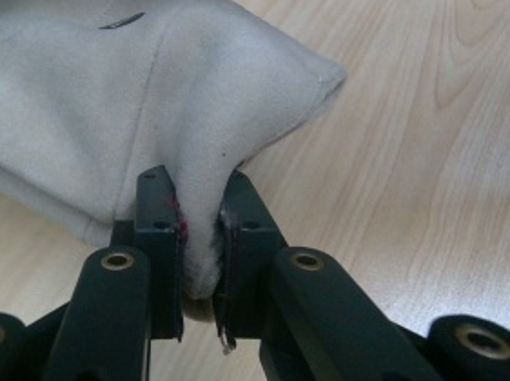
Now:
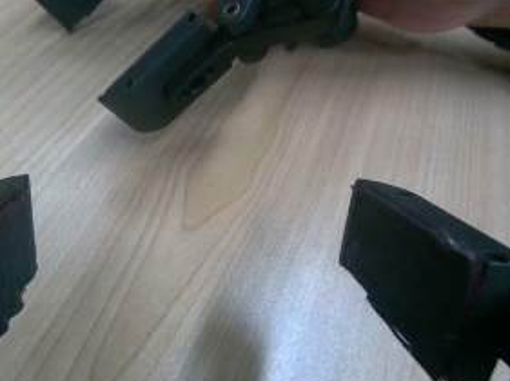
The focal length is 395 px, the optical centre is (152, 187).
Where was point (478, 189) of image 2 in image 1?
out of view
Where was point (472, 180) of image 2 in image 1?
out of view
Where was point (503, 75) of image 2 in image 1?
out of view
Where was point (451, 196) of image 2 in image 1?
out of view
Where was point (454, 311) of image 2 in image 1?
on the gripper
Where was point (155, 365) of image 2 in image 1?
out of view
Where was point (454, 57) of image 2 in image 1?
out of view
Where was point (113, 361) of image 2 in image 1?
out of view
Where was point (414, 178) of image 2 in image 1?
out of view
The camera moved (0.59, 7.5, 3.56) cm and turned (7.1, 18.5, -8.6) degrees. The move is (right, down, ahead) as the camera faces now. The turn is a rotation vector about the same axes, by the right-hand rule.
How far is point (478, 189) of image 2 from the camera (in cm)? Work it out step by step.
Match in image 1: out of view, so can't triangulate
Depth by eye: about 16.6 cm
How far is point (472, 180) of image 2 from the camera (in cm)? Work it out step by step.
Match in image 1: out of view, so can't triangulate
Depth by eye: about 16.8 cm
